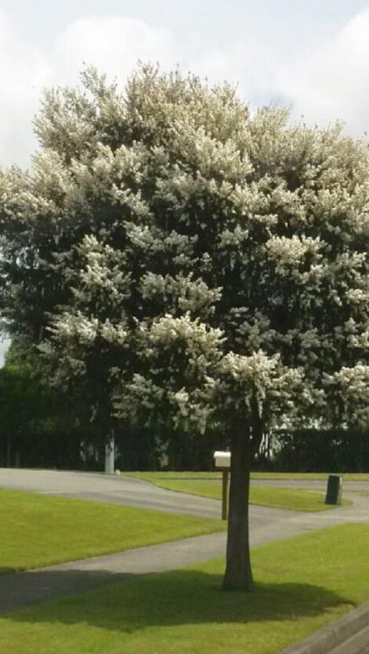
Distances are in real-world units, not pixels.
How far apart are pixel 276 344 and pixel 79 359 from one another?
223 centimetres

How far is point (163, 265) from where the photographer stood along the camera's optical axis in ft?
47.0

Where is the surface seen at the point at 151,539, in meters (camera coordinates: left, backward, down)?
(0.61, -23.47, 3.96)

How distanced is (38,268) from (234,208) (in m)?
2.45

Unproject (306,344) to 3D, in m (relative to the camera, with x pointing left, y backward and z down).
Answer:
(-1.36, -14.01, 0.20)

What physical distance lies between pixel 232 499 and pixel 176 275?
135 inches

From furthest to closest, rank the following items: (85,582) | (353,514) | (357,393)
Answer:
(353,514)
(85,582)
(357,393)

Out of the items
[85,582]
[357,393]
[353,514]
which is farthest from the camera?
[353,514]

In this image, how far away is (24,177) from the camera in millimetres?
14849

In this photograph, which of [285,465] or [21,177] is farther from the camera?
[285,465]

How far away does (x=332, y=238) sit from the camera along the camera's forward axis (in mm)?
14219

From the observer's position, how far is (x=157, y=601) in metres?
14.6

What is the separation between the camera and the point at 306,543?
23237 millimetres

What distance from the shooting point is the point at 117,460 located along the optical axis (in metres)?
54.7

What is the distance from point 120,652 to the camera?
1107 cm

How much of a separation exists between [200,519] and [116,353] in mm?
14199

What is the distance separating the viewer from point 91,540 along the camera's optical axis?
22.5 m

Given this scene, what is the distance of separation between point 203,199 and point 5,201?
2337 millimetres

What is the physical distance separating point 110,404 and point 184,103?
3.78 metres

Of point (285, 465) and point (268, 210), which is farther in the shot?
point (285, 465)

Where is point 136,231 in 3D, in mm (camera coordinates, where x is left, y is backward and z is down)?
(529, -13997, -1054)

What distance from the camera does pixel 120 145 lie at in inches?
598

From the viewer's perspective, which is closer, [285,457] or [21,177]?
[21,177]
